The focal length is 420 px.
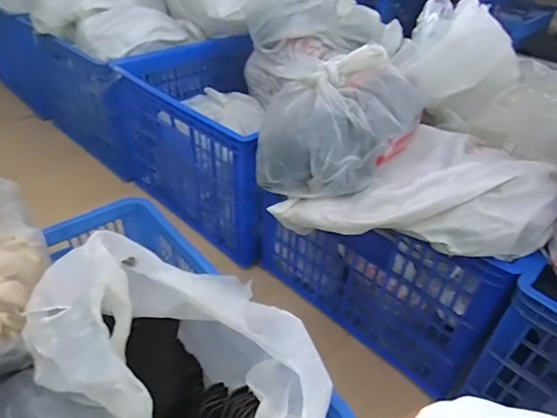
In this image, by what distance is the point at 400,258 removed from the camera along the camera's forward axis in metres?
1.049

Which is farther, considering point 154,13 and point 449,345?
point 154,13

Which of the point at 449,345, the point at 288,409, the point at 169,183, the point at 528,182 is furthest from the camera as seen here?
the point at 169,183

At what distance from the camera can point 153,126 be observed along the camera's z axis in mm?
1535

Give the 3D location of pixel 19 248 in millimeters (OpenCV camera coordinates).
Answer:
(-386, 60, 639)

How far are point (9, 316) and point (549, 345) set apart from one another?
3.048 feet

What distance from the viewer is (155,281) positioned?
58.0cm

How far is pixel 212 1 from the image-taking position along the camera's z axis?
167.0 cm

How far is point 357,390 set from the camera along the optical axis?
1.316 meters

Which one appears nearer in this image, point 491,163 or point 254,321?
point 254,321

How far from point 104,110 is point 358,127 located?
1.217 meters

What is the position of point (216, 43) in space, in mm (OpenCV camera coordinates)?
(-255, -682, 1765)

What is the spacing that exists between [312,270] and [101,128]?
111.3 cm

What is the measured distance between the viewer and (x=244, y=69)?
5.772ft

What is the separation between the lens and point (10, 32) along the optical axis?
6.729 ft

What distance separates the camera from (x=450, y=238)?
2.682ft

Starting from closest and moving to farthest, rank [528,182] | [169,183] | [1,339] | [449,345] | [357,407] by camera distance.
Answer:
[1,339]
[528,182]
[449,345]
[357,407]
[169,183]

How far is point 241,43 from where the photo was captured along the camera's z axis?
5.694 feet

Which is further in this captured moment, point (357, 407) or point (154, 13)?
point (154, 13)

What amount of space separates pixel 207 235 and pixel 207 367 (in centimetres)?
94.5

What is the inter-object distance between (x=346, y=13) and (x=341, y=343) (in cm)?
111.0

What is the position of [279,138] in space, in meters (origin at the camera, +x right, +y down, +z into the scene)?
(0.002, -0.157, 0.948)

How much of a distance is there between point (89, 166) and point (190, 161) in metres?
1.295
